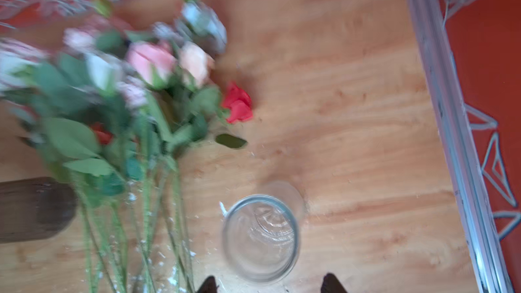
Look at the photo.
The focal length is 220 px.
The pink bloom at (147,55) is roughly seven centimetres across.
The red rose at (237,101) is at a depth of thirty-four centimetres.
